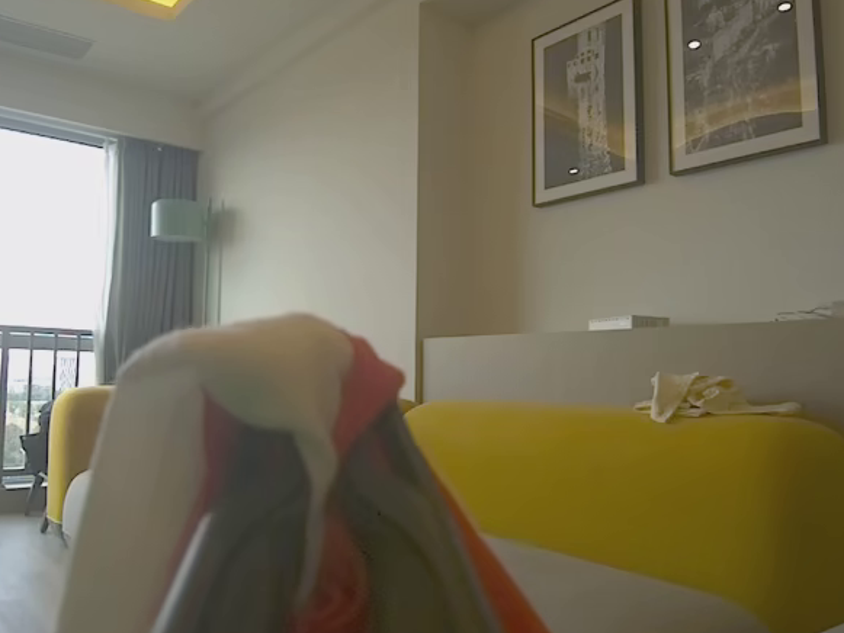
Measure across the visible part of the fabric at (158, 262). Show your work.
Real size ~ 40.8 cm
Edges: (111, 260), (194, 265)
Size in the image = sqrt((194 - 111)**2 + (265 - 260)**2) = 83 px
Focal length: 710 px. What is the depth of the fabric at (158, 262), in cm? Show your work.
Depth = focal length * real size / size in the image = 710 * 40.8 / 83 = 349.0 cm
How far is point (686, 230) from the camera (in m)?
1.935
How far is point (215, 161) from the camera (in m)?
3.726
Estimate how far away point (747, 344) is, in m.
1.515
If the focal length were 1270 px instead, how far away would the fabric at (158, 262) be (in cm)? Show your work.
Depth = focal length * real size / size in the image = 1270 * 40.8 / 83 = 624.3 cm
